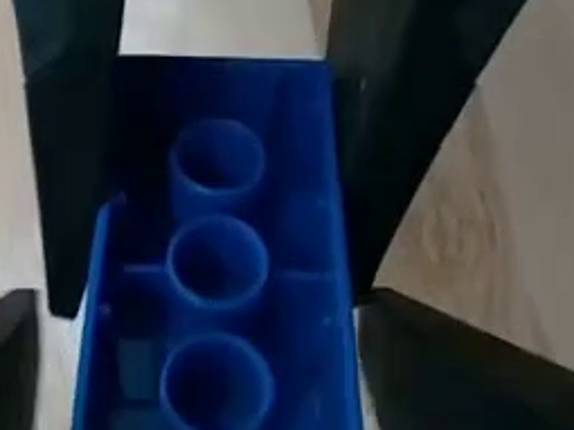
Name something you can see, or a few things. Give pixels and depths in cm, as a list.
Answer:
- blue block (214,327): 9.2 cm

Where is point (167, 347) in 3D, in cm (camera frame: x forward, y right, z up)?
(9.1, -1.5, -1.7)

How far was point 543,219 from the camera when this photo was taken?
0.249 metres

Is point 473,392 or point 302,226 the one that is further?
point 302,226

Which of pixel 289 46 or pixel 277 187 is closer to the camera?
pixel 277 187

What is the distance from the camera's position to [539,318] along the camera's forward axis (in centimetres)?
24.7

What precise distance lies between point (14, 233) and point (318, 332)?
0.620 feet

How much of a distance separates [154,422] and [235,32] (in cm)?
19.2

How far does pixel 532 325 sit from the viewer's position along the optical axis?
24.7 cm

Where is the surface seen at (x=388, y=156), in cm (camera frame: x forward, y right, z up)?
(9.9, 1.2, 0.8)

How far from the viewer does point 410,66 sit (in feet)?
0.308

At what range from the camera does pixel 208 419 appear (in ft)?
0.293

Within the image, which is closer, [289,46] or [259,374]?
[259,374]

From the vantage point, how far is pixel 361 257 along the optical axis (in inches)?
4.19

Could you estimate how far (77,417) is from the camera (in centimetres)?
8.0

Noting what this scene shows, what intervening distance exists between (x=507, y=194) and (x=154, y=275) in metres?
0.178

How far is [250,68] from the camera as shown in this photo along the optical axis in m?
0.110
